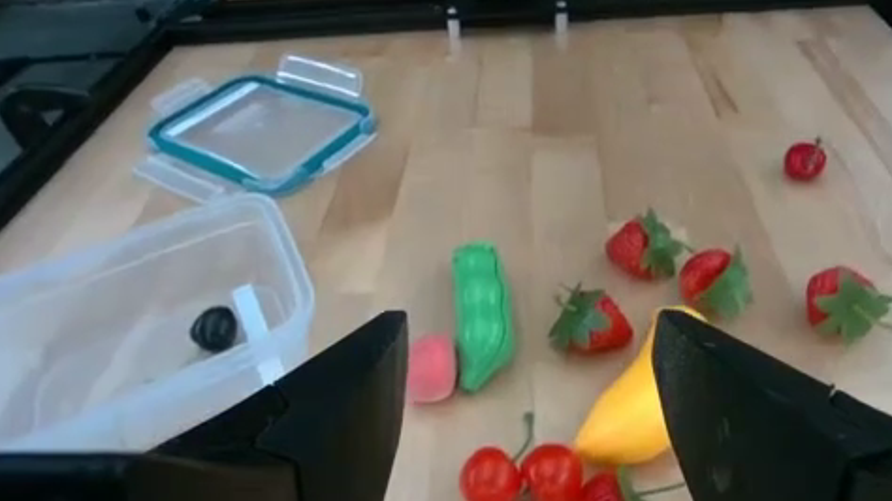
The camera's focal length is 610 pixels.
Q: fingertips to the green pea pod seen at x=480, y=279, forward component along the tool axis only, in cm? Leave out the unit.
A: 19.6
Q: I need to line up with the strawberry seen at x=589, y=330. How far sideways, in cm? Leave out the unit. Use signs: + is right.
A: 4.3
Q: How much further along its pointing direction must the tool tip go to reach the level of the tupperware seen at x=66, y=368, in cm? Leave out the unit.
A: 19.2
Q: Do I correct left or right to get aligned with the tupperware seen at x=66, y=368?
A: left
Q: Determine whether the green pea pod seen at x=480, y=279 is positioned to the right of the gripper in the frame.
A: no
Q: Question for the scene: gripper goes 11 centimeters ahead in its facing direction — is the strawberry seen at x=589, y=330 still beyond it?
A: yes
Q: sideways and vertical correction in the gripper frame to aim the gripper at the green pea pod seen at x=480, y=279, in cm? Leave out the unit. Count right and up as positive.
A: -1.0, -7.5
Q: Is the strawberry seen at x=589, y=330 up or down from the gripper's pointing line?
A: down
